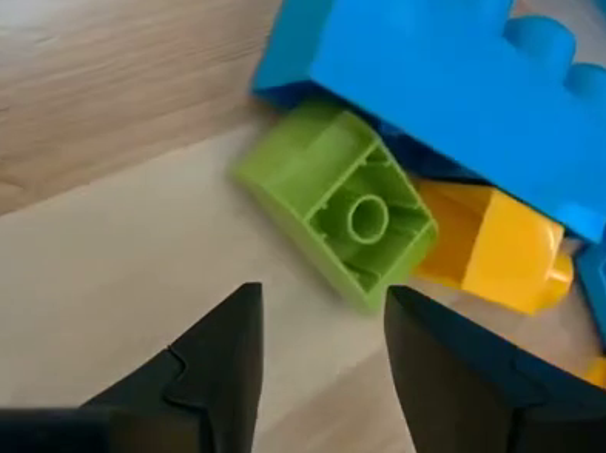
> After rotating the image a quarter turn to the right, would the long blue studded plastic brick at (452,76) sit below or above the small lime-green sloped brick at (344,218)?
below
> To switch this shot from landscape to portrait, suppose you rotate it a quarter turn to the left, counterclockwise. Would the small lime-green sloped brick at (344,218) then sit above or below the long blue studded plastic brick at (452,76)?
below
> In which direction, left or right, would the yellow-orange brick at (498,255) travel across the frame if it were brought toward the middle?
left
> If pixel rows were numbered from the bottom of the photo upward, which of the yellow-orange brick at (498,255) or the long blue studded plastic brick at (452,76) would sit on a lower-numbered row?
the yellow-orange brick
